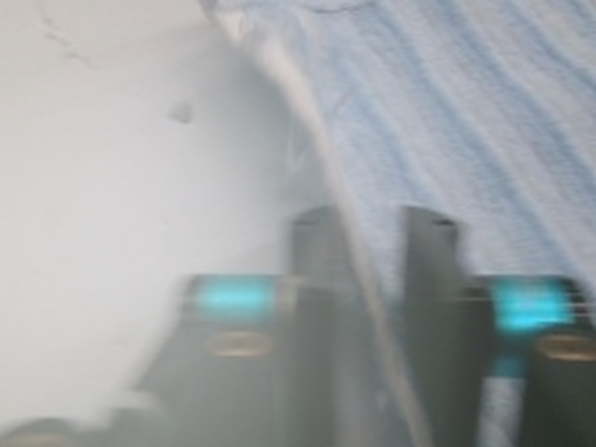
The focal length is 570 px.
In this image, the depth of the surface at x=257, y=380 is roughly 59 mm.
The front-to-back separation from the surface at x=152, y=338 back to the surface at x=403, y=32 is 47 mm.
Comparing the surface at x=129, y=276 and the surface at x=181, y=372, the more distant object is the surface at x=129, y=276.
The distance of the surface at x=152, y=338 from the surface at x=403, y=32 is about 104 mm.
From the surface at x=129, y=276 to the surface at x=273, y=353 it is 59 mm.
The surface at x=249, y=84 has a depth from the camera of 142 mm.
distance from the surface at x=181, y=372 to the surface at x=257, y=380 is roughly 9 mm
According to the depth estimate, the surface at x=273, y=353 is 65 mm from the camera.
